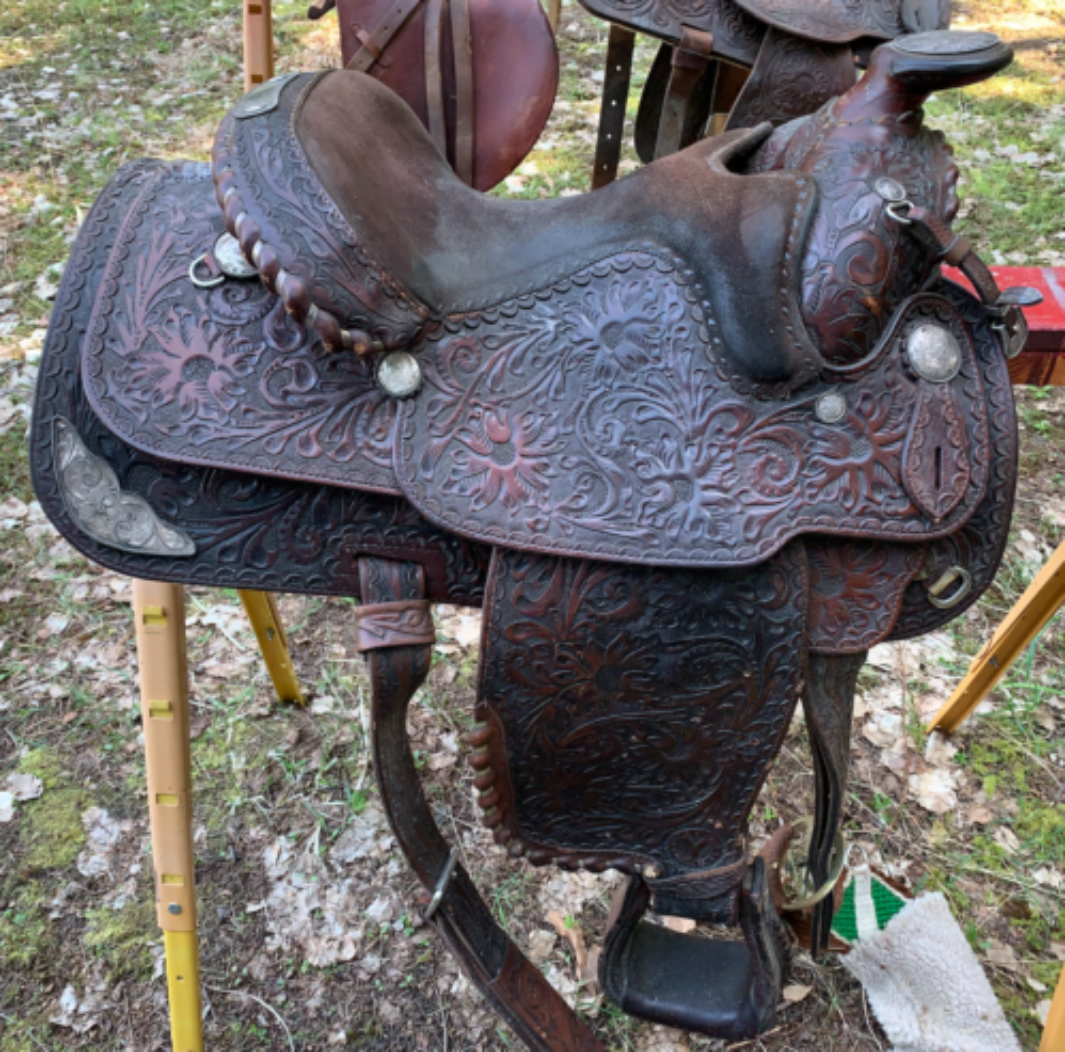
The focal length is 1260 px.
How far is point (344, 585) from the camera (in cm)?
90.3
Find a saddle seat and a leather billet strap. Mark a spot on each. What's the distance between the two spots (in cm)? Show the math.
Saddle seat: pixel (487, 229), depth: about 90.8 cm
Leather billet strap: pixel (427, 839), depth: about 93.1 cm
Offset across the image: about 44.7 cm
Depth offset = 93.1 - 90.8 = 2.3 cm
Total distance = sqrt(offset across the image^2 + depth offset^2) = sqrt(44.7^2 + 2.3^2) = 44.8 cm
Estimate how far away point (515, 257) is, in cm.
89.2
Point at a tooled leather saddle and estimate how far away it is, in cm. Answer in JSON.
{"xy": [562, 468], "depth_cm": 83.7}
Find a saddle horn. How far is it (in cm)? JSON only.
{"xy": [923, 71], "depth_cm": 82.5}
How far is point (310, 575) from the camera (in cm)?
89.9
